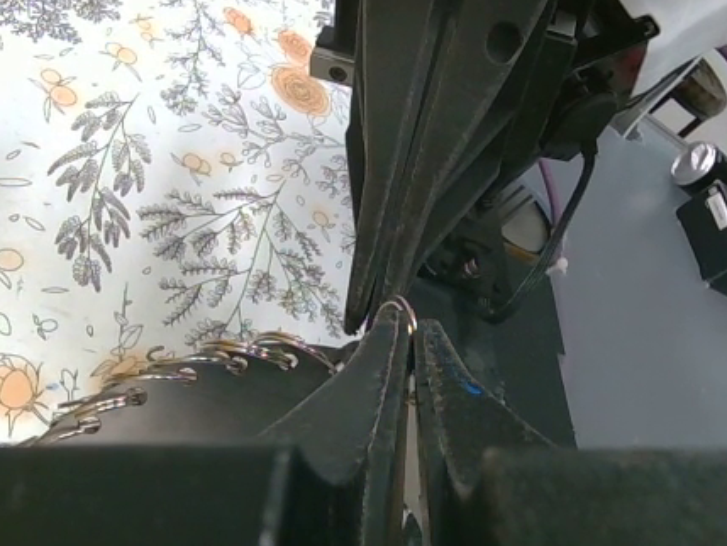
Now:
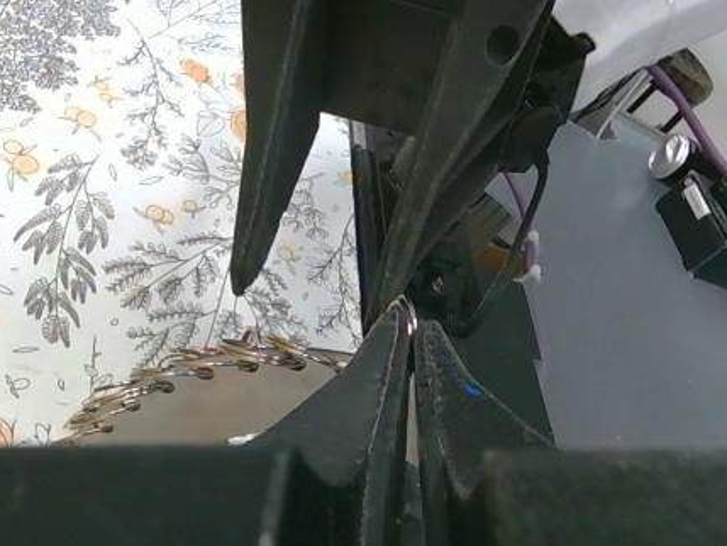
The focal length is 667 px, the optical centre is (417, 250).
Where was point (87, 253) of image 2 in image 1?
[122, 196]
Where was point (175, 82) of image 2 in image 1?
[218, 30]
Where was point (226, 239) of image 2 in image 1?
[262, 198]
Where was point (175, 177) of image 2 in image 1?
[214, 127]
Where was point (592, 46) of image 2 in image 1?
[656, 30]
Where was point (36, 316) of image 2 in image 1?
[67, 255]
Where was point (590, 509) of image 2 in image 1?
on the gripper
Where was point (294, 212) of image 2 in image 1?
[330, 178]
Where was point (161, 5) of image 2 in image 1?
out of view
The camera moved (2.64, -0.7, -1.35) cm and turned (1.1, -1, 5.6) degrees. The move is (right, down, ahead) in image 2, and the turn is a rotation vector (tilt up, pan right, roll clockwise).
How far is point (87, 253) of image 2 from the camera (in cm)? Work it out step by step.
Same point in image 1: (122, 196)
Lens distortion: small
With the camera's turn undone = (122, 196) rotated by (-1.1, 1, -5.6) degrees = (133, 237)
Disparity in x = 133 - 87 = 46 px
Pixels from centre = 133 - 417 = -284 px
Depth = (focal length * move right - pixels from centre * move ahead) / disparity = (667 * 2.64 - (-284) * (-1.35)) / 46 = (1760.88 - 383.4) / 46 = 1377.48 / 46 = 29.9 cm
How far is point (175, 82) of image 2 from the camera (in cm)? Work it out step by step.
Same point in image 1: (218, 30)
Lens distortion: small
With the camera's turn undone = (218, 30) rotated by (-1.1, 1, -5.6) degrees = (212, 65)
Disparity in x = 212 - 175 = 37 px
Pixels from centre = 212 - 417 = -205 px
Depth = (focal length * move right - pixels from centre * move ahead) / disparity = (667 * 2.64 - (-205) * (-1.35)) / 37 = (1760.88 - 276.75) / 37 = 1484.13 / 37 = 40.1 cm
